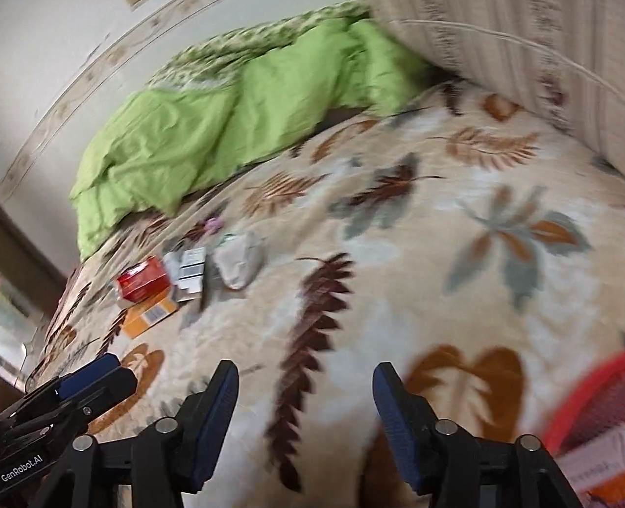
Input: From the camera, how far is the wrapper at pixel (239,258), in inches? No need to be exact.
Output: 13 in
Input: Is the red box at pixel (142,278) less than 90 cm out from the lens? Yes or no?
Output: Yes
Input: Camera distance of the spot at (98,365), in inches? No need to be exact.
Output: 7 in
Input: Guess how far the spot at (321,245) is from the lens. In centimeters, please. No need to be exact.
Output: 35 cm
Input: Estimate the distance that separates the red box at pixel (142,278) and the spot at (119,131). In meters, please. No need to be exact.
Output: 0.50 m
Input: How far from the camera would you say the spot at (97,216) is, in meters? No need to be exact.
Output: 0.69 m
